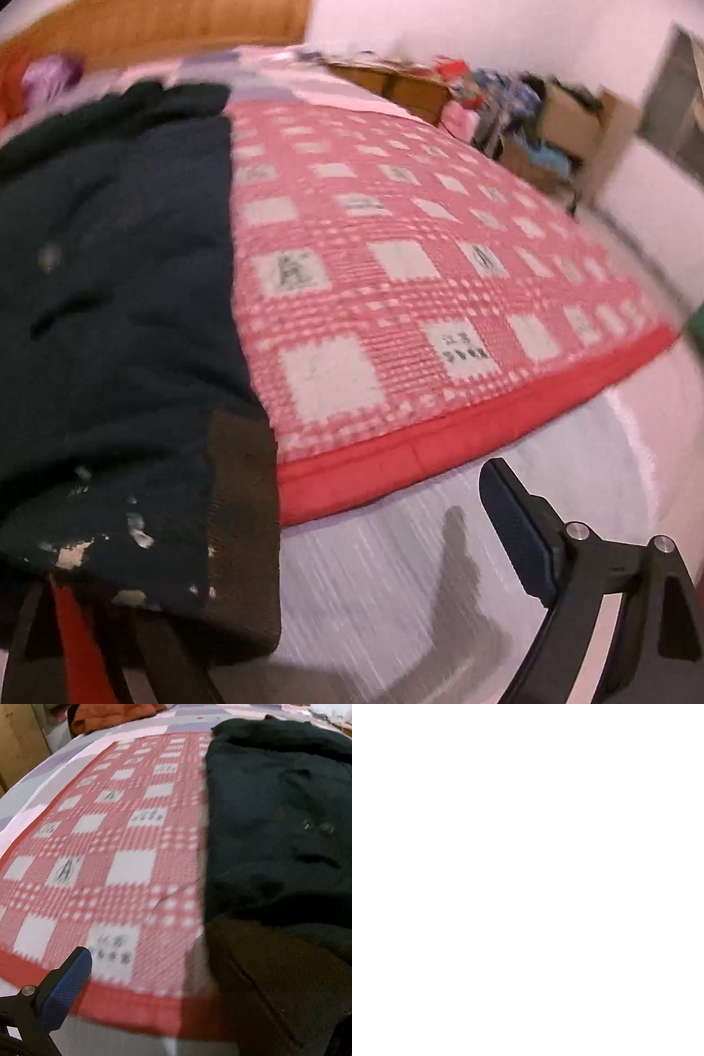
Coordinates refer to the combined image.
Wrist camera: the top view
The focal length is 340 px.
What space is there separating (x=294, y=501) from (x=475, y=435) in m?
0.094

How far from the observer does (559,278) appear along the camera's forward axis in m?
0.301

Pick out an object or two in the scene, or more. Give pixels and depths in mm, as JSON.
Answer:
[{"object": "bed", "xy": [430, 574], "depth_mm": 114}]

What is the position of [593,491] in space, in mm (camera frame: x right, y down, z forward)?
(145, 83, 153)

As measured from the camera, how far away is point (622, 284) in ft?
1.228

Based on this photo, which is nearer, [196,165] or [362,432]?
[362,432]

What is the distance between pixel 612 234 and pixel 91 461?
11.366ft

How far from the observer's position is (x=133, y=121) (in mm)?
257

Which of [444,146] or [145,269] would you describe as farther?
[444,146]

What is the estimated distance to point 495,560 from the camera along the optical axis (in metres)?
0.121

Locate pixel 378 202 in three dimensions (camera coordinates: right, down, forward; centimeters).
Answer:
(2.3, -13.6, 28.8)

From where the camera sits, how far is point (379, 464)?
0.457 ft

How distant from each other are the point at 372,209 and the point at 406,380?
0.175m

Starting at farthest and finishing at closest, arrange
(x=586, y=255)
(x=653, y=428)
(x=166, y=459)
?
(x=586, y=255) → (x=653, y=428) → (x=166, y=459)

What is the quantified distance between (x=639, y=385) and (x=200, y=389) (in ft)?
1.151

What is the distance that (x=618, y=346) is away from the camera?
259 mm

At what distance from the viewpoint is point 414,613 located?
0.102 meters

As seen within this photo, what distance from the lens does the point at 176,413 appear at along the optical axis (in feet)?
0.344
